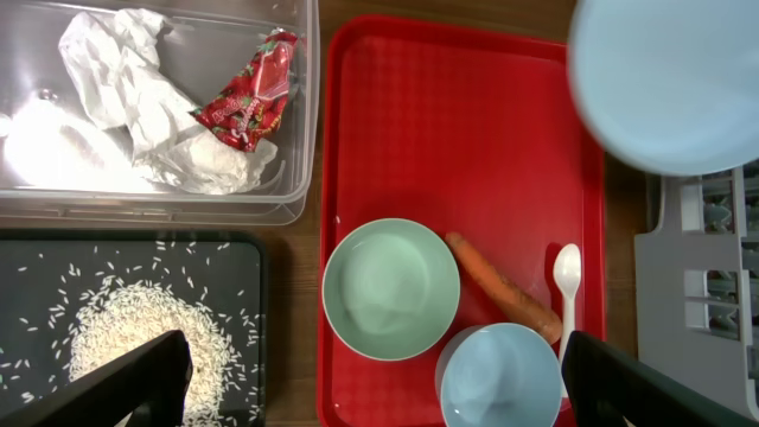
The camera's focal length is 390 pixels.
[request] Are you pointing at the red tray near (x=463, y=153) closely enough that the miss is under 2 inches? (yes/no)
[reply] No
[request] What movement along the gripper's own three axes takes its tips to the red wrapper? [inches]
[reply] 4.6 inches left, 0.2 inches up and 10.0 inches forward in the hand's frame.
[request] The white tissue within 5 inches of the fingers' ends? (yes/no)
[reply] No
